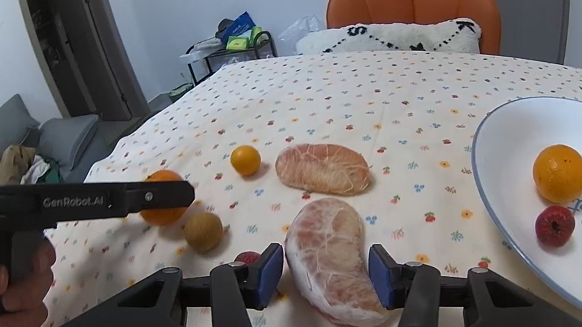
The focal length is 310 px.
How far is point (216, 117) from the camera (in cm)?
35.5
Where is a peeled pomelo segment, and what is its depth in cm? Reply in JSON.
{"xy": [335, 260], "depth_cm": 13.1}
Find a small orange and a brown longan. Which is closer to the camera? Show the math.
Small orange: at (245, 161), depth ~ 24.0 cm
Brown longan: at (203, 231), depth ~ 18.4 cm
Comparison: 18.4 < 24.0
Answer: brown longan
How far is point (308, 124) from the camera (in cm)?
29.7
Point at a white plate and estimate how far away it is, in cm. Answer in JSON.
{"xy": [505, 136], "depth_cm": 19.0}
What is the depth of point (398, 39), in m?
0.686
